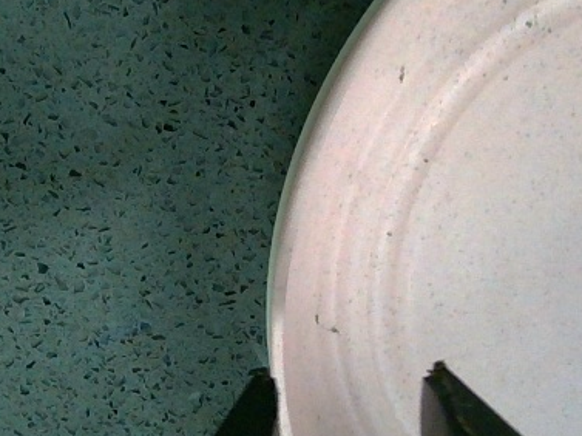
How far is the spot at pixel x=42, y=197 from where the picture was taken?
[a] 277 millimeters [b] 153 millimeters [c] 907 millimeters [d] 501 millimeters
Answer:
[b]
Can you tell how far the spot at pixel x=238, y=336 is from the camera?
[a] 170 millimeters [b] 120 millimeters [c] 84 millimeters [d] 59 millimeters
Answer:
[a]
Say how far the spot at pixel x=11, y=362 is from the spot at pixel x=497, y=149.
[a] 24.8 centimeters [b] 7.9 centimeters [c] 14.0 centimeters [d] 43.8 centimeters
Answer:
[c]
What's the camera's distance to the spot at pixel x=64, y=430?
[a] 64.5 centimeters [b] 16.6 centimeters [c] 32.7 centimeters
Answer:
[b]
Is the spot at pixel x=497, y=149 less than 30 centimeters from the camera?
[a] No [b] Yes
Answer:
[b]
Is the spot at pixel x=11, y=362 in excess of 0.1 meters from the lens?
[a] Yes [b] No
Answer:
[a]
